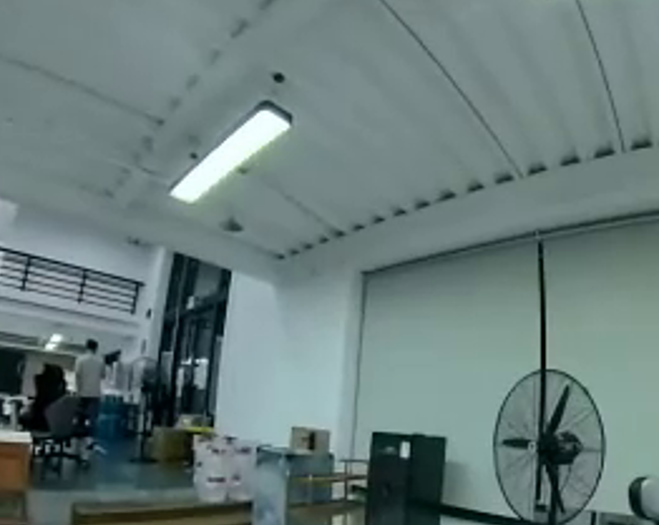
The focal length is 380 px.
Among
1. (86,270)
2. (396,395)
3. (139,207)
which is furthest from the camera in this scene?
(86,270)

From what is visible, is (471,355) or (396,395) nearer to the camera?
(471,355)

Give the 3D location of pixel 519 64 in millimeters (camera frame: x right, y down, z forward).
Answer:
(945, -1084, 1858)

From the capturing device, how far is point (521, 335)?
2.58 meters

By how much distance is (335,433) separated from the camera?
3.25 meters

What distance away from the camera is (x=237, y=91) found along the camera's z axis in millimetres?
2292

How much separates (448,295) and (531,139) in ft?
4.62

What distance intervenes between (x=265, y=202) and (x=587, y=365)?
290.2 centimetres

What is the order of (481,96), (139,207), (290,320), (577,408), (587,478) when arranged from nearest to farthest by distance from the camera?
(587,478) → (577,408) → (481,96) → (139,207) → (290,320)

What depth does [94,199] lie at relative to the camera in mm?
3382

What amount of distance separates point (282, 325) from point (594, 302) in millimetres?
3183

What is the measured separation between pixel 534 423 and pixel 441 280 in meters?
1.70

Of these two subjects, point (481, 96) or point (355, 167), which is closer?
point (481, 96)

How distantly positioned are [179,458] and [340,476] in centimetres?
321.2

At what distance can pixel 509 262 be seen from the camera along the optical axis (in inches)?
113.43

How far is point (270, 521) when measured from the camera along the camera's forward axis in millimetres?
2726

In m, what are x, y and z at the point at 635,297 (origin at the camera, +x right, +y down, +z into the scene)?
(2.020, 0.118, 2.117)

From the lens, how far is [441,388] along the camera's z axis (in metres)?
2.88

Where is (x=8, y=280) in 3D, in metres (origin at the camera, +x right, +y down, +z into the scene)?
(-5.740, -0.033, 5.918)

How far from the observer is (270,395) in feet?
13.50

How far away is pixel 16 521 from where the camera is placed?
2033 millimetres

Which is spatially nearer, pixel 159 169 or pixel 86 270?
pixel 159 169

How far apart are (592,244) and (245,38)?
8.310 feet
